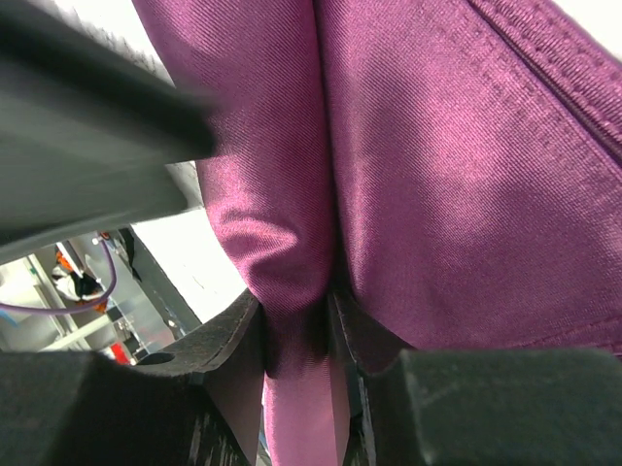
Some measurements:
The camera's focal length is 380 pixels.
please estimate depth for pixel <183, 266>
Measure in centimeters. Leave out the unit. 30.3
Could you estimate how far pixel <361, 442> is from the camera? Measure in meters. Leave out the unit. 0.066
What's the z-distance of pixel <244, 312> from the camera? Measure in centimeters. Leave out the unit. 10.5
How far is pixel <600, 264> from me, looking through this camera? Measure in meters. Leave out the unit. 0.075
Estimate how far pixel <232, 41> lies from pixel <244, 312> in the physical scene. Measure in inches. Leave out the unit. 2.7
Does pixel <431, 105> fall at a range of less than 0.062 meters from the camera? No.
